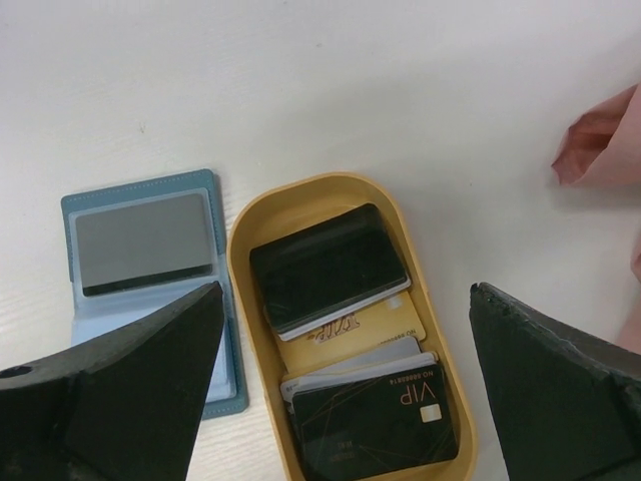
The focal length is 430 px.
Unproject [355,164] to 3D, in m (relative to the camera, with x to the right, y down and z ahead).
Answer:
(0.024, -0.051, 0.292)

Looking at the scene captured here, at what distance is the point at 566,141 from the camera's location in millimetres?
253

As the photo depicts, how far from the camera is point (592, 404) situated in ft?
0.234

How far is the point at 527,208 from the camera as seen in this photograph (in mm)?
276

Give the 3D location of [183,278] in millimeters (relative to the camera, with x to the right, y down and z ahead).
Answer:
(-87, 24, 283)

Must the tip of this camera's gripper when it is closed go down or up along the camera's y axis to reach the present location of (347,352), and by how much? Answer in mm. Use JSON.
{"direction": "down", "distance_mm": 50}

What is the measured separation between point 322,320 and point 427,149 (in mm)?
134

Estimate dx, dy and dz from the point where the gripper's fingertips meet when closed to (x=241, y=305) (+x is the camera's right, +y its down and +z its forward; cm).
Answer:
(-5.1, 1.8, 9.0)

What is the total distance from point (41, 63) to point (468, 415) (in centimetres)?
37.4

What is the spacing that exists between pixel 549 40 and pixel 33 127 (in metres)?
0.372

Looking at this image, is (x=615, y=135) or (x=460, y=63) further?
(x=460, y=63)

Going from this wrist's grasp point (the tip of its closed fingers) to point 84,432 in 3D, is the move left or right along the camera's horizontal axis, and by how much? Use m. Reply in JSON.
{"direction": "left", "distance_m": 0.048}

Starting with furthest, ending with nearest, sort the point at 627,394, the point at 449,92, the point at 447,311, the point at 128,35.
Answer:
1. the point at 128,35
2. the point at 449,92
3. the point at 447,311
4. the point at 627,394

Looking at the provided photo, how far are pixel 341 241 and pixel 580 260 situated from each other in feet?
0.508

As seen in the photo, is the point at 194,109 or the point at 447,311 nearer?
the point at 447,311

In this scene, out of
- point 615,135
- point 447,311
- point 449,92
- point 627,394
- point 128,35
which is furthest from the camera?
point 128,35

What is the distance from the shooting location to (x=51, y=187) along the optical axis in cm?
31.1

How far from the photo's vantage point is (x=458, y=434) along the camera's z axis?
240 mm

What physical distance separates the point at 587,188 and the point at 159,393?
28.3 centimetres

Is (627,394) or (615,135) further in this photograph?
(615,135)

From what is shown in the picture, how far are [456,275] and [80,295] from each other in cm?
24.2

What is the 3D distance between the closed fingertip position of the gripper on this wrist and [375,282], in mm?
113

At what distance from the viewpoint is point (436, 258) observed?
0.276 m

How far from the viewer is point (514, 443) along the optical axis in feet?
0.348

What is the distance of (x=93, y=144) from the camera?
0.313 m

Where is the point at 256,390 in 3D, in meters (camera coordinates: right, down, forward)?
(-0.039, 0.094, 0.273)

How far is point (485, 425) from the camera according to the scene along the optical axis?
10.08 inches
